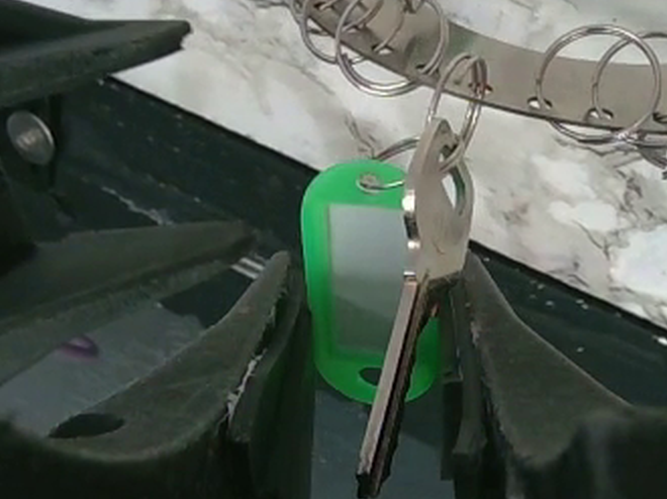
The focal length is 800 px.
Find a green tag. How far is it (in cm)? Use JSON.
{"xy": [350, 225], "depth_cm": 12.1}
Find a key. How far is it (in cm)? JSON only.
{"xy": [437, 223], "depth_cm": 12.6}
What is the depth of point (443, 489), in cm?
42.1
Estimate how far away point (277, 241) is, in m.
0.39
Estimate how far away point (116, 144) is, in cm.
39.9
